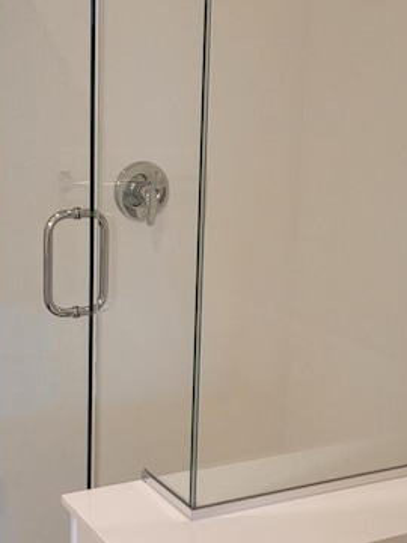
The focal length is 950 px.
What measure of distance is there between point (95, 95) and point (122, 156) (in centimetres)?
15

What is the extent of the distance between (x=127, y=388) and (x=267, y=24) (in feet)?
2.94

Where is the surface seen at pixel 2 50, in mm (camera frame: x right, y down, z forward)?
(-462, -507, 2170)

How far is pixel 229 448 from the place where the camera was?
1.60m

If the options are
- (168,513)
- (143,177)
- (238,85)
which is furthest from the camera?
(238,85)

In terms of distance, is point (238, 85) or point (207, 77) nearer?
point (207, 77)

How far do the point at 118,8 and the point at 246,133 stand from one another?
1.61 ft

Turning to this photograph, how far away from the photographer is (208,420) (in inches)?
62.5

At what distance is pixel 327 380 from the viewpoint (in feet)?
7.12

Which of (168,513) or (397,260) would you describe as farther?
(397,260)

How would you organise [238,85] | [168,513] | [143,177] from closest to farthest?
1. [168,513]
2. [143,177]
3. [238,85]

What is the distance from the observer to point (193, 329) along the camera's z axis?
1.57 metres

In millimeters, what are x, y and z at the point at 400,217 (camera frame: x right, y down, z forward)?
(420, -115, 2050)

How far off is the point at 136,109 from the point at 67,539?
85 centimetres

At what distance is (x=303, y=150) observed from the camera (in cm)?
228

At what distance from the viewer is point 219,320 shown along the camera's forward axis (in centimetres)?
192

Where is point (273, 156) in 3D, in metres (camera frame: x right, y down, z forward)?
(0.16, -0.27, 2.24)

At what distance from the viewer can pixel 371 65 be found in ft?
6.96

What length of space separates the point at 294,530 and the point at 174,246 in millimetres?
517

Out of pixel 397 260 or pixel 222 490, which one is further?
pixel 397 260

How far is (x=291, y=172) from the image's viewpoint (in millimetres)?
2280

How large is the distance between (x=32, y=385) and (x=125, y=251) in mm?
530

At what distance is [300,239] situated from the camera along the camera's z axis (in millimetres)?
2314
